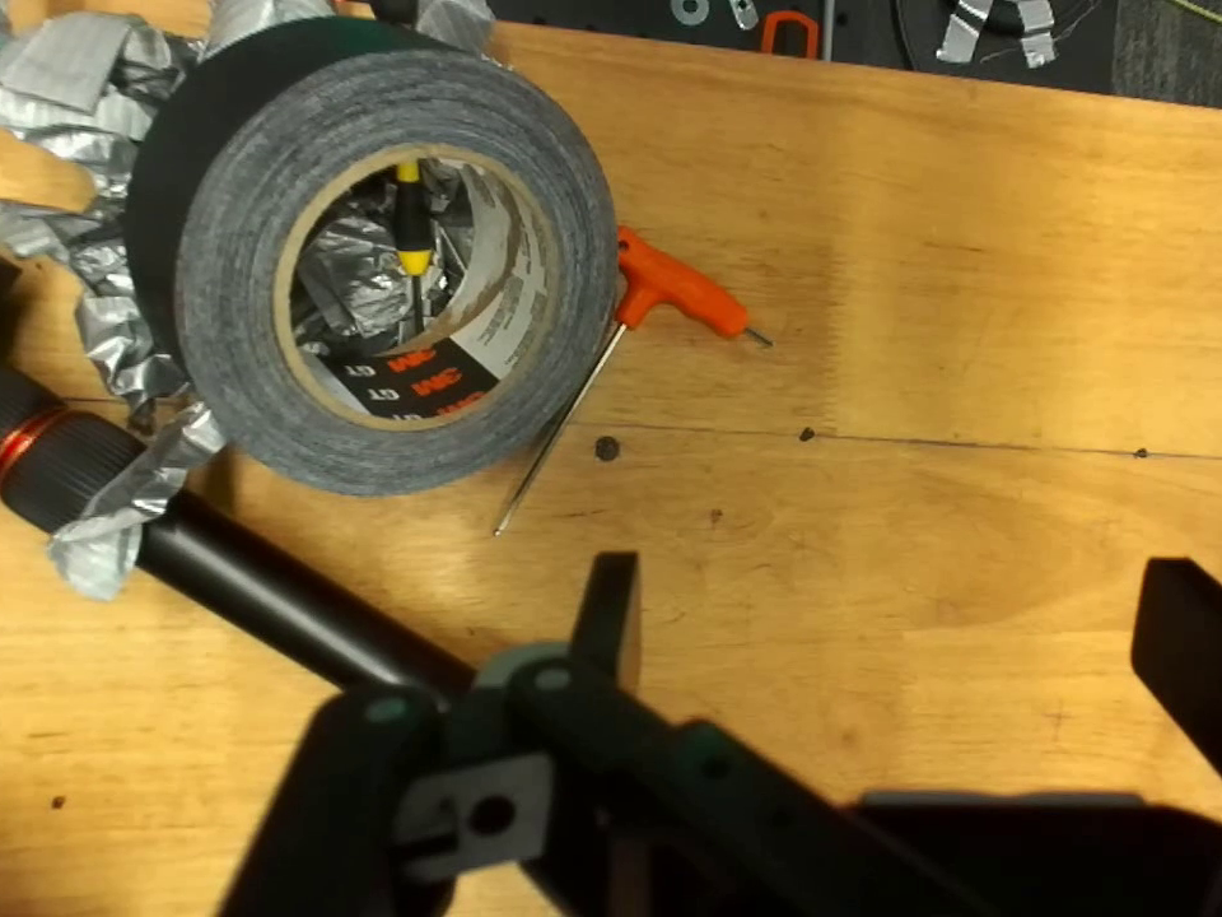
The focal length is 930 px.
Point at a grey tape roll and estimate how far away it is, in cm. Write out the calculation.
Location: (339, 97)
Opposite edges: (189, 373), (567, 115)
Size in pixels = sqrt((567 - 189)^2 + (373 - 115)^2) = 458 px
Physical size ≈ 11.8 cm
Depth = focal length * physical size / size in pixels = 930 * 11.8 / 458 = 24.0 cm
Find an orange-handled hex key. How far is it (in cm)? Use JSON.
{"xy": [661, 282], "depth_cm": 33.2}
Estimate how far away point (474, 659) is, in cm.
34.5
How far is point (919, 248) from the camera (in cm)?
36.6
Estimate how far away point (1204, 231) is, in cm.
38.8
